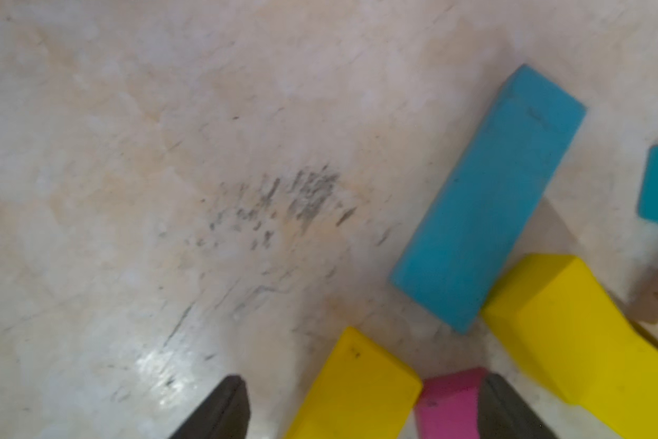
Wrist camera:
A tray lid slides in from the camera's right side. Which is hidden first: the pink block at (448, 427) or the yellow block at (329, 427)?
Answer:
The pink block
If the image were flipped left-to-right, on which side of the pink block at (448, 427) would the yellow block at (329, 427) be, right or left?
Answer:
Right
